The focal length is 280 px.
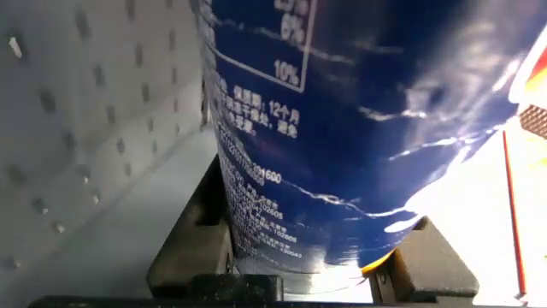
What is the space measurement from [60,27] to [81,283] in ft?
0.394

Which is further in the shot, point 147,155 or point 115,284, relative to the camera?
point 147,155

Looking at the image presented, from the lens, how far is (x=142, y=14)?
145 mm

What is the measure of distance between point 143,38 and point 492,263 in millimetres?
287

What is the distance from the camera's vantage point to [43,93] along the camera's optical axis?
11.7cm

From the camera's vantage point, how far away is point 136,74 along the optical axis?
16.0 cm

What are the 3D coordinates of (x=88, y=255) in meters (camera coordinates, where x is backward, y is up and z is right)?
(-0.148, -0.052, -0.099)

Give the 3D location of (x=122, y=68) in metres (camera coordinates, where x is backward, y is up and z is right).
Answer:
(-0.149, 0.048, -0.081)

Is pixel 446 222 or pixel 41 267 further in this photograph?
pixel 446 222

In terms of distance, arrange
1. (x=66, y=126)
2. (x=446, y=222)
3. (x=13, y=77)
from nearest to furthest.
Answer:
(x=13, y=77) < (x=66, y=126) < (x=446, y=222)

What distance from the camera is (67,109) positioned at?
0.131 meters

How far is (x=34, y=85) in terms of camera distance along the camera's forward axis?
0.371 feet

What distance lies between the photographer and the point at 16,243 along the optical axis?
137 mm

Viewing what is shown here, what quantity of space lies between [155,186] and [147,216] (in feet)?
0.080

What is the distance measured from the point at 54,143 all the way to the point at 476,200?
1.039ft

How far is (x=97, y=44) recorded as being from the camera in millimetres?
129

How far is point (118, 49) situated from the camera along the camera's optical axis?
14.1 cm

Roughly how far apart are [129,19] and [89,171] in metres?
0.087

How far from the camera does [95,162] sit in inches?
6.34

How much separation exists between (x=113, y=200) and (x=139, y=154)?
0.117 ft

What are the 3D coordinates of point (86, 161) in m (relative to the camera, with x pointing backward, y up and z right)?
(-0.155, -0.002, -0.105)

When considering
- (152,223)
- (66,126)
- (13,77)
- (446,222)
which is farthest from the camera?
(446,222)
